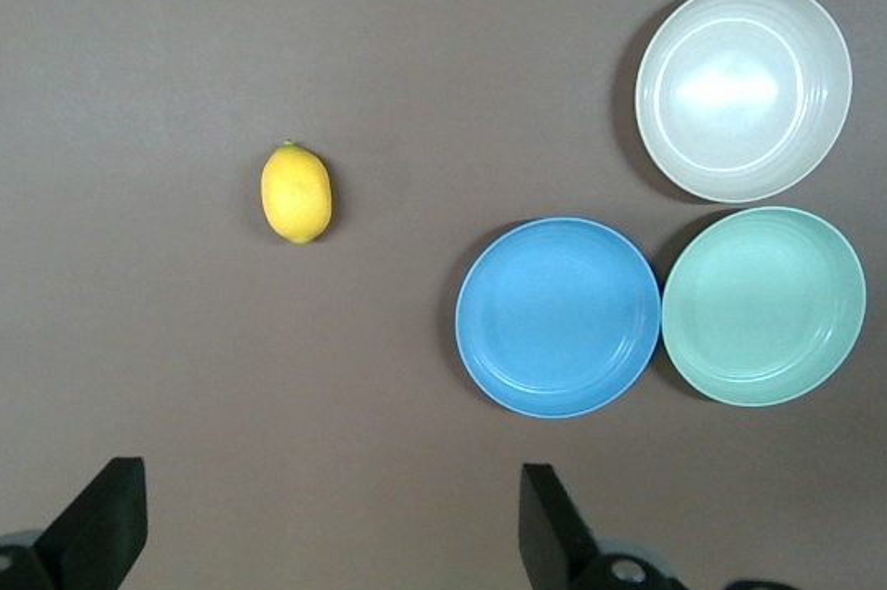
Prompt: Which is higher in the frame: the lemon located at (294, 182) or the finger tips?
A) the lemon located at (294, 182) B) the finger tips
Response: A

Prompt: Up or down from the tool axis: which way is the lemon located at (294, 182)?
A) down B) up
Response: B

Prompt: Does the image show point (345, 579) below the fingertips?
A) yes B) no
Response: A

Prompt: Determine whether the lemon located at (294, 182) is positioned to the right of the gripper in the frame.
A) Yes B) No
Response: B

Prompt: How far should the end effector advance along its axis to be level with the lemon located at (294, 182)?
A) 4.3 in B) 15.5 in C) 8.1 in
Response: B

